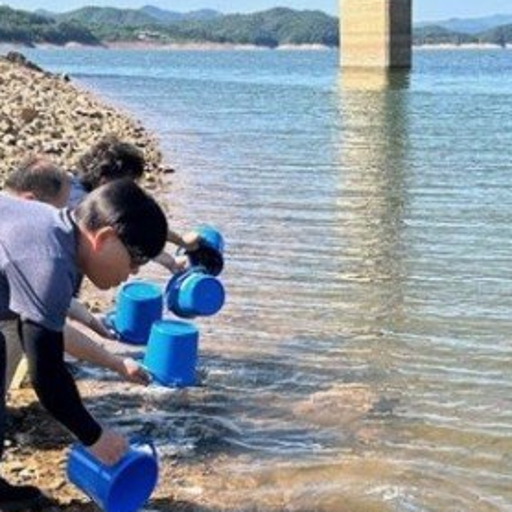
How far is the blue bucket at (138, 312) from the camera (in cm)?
550.8
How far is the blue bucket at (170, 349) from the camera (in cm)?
490.6
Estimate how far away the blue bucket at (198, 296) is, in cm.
584.0
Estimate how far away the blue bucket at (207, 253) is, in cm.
613.7
